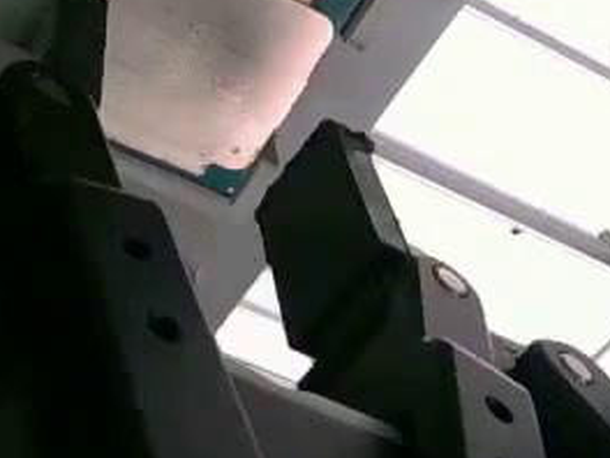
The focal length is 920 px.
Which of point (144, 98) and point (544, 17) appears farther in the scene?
point (544, 17)

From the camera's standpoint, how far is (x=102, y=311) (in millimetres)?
75

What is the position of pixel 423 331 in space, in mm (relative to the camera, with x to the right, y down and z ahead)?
(13, 12, 112)

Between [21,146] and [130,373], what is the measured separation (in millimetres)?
35

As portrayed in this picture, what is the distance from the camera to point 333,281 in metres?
0.135

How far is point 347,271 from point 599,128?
107 millimetres

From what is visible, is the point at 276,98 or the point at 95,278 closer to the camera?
the point at 95,278

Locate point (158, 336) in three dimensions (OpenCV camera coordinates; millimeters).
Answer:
(-12, 9, 77)

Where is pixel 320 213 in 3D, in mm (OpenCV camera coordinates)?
(2, -2, 145)

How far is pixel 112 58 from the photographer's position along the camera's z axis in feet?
0.558

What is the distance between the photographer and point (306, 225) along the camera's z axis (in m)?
0.147

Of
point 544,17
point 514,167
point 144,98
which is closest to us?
point 144,98

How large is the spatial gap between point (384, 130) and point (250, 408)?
133 mm

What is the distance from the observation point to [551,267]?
240 mm

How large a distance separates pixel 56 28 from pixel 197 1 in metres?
0.043

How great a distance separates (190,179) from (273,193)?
38 millimetres

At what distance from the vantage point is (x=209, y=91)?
17.6cm

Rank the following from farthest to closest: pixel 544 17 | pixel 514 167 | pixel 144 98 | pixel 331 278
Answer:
1. pixel 514 167
2. pixel 544 17
3. pixel 144 98
4. pixel 331 278

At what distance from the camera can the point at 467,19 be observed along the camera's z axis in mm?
196

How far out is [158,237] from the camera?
8.9cm

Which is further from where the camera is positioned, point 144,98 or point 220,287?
point 220,287

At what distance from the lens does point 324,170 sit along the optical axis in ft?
0.488

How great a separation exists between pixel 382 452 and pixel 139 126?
0.105 meters
